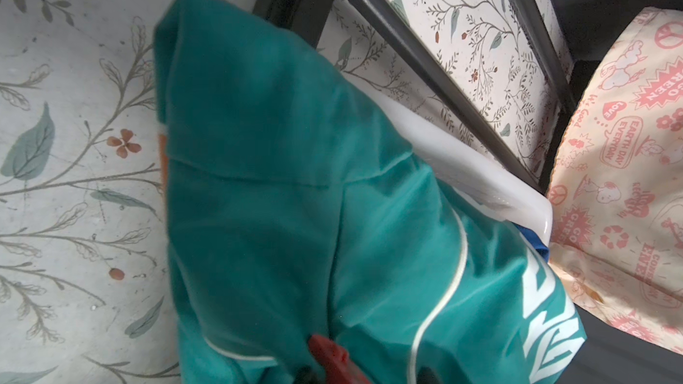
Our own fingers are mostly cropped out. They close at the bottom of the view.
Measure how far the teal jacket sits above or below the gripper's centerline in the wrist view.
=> 3.0cm up.
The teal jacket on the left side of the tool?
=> Yes.
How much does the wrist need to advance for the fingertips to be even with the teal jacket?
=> 2.5cm.
